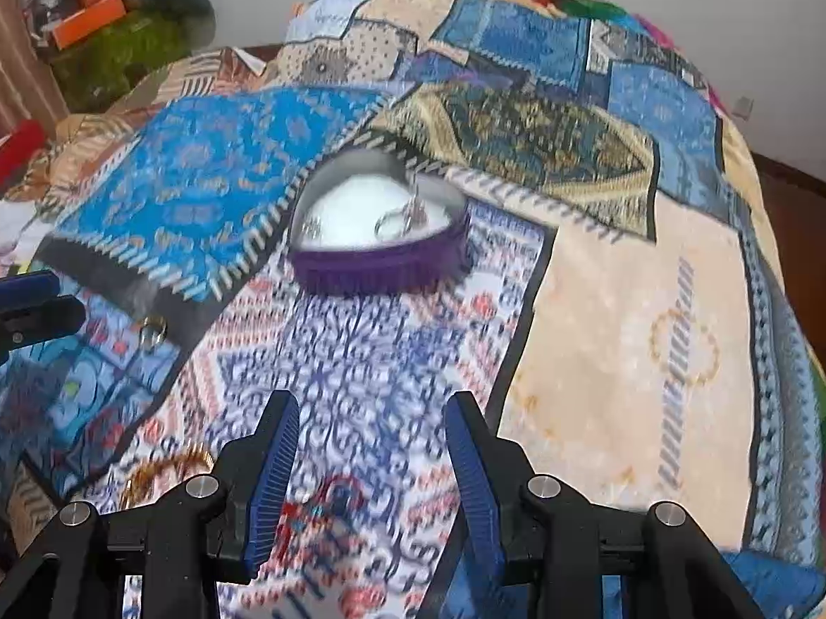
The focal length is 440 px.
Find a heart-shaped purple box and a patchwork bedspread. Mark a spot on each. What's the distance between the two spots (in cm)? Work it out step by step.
Heart-shaped purple box: pixel (406, 265), depth ≈ 22.0 cm
Patchwork bedspread: pixel (621, 329), depth ≈ 22.1 cm
Gap in the image plane ≈ 13.2 cm
Depth gap = 22.1 - 22.0 = 0.1 cm
Distance = sqrt(gap in the image plane^2 + depth gap^2) = sqrt(13.2^2 + 0.1^2) = 13.2 cm
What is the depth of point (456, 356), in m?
0.192
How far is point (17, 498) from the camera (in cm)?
16.4
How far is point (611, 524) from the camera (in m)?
0.066
